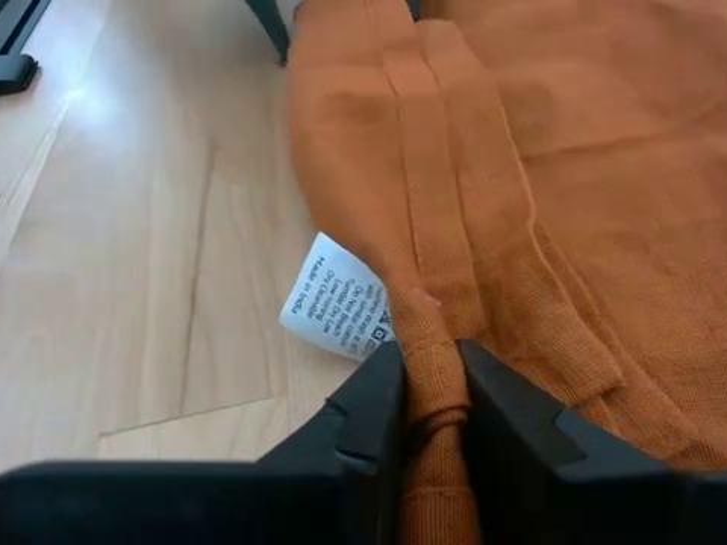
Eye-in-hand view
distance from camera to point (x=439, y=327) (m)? 0.097 m
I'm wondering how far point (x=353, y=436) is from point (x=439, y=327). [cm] 3.9 cm
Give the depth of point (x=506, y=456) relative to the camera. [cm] 7.2 cm
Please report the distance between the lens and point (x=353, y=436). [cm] 6.4 cm
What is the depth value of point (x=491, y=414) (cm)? 7.8 cm
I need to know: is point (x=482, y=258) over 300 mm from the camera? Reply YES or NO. NO
